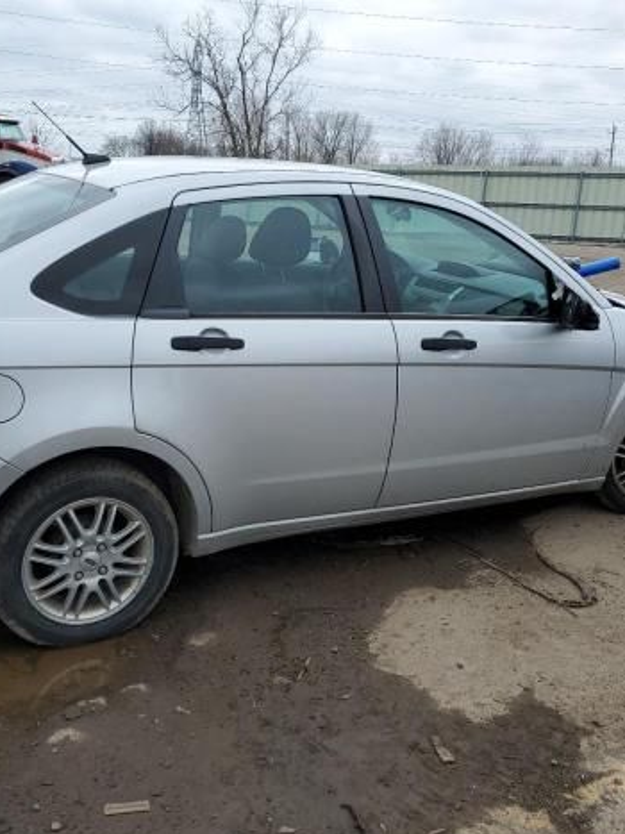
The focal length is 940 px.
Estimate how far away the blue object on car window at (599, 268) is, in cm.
519.5
